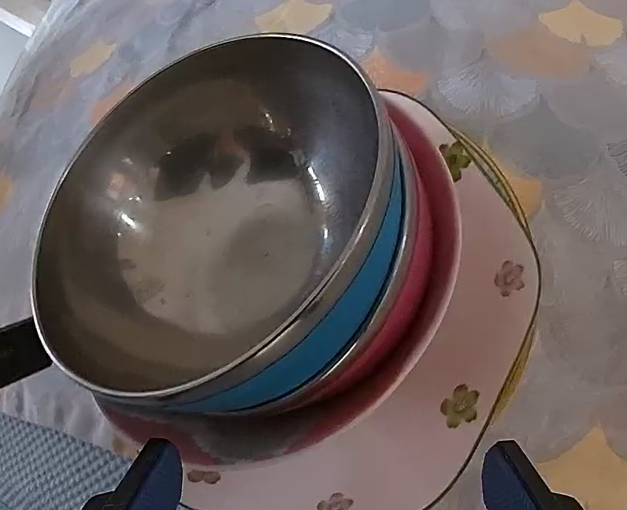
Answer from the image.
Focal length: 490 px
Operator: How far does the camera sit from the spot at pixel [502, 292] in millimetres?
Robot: 170
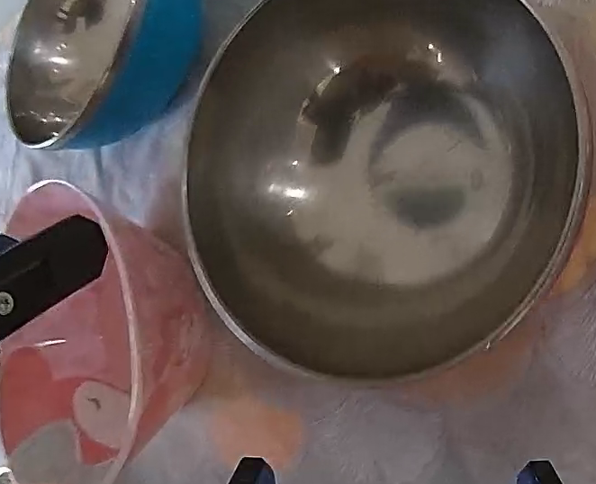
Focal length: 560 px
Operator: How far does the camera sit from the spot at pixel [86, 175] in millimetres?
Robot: 315
